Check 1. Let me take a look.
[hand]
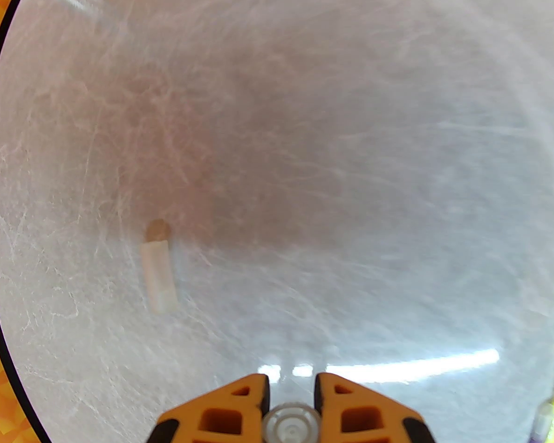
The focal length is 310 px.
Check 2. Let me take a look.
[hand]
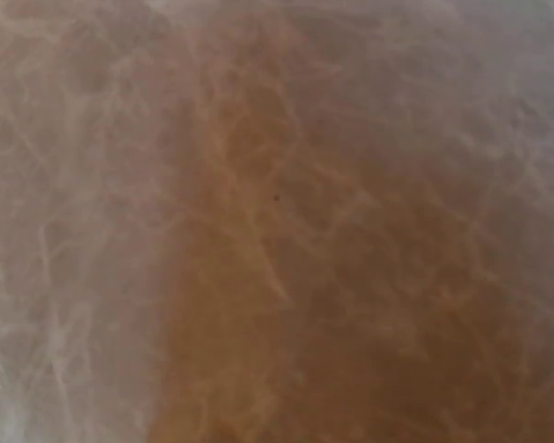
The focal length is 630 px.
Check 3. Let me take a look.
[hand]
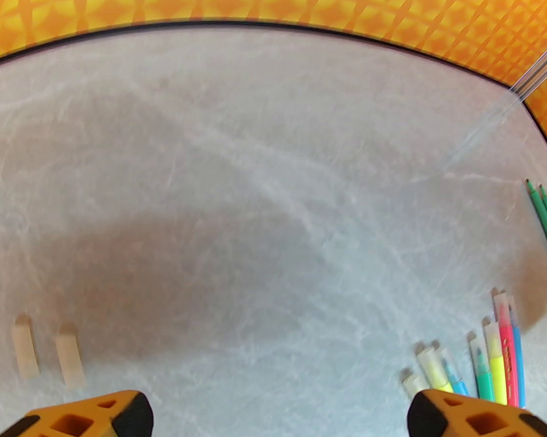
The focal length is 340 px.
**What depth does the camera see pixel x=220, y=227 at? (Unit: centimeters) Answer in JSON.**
{"answer_cm": 24.5}

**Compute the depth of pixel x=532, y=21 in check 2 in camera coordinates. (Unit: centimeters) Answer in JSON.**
{"answer_cm": 7.6}

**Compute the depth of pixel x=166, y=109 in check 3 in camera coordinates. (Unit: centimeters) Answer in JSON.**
{"answer_cm": 28.3}

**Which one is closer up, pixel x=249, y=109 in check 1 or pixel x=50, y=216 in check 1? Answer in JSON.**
{"answer": "pixel x=249, y=109 in check 1"}

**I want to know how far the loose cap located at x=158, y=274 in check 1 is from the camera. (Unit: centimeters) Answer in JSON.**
{"answer_cm": 15.5}

